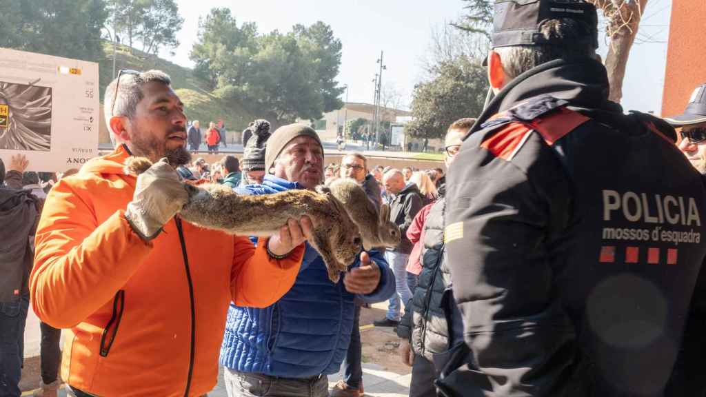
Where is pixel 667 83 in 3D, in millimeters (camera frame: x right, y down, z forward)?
(5326, -1959, 9297)

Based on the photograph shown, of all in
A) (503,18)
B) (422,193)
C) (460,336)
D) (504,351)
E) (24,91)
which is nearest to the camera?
(504,351)

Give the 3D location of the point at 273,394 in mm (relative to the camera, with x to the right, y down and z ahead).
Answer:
(-422, 1039, 2904)

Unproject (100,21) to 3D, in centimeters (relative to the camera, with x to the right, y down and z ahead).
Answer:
(-2123, -1486, 4606)

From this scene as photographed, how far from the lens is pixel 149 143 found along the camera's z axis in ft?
8.21

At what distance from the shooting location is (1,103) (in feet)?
21.0

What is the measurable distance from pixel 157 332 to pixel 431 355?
58.3 inches

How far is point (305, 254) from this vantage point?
297 cm

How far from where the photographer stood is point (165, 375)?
224 centimetres

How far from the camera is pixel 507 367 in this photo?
1515 millimetres

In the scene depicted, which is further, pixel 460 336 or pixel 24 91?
pixel 24 91

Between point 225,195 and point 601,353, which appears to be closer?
point 601,353

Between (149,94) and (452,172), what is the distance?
4.97 feet

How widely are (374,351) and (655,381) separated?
5.56 metres

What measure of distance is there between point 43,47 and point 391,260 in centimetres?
4208

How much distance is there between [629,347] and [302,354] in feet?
5.76

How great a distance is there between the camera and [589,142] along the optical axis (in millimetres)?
1620

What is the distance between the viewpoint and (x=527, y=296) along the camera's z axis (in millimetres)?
1507

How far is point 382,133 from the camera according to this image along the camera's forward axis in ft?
174

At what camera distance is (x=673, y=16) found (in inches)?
364

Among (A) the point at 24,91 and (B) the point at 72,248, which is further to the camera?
(A) the point at 24,91

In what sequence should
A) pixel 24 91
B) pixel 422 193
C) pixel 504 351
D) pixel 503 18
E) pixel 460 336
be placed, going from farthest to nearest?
pixel 422 193 → pixel 24 91 → pixel 460 336 → pixel 503 18 → pixel 504 351

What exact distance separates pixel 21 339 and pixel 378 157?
23.4 metres
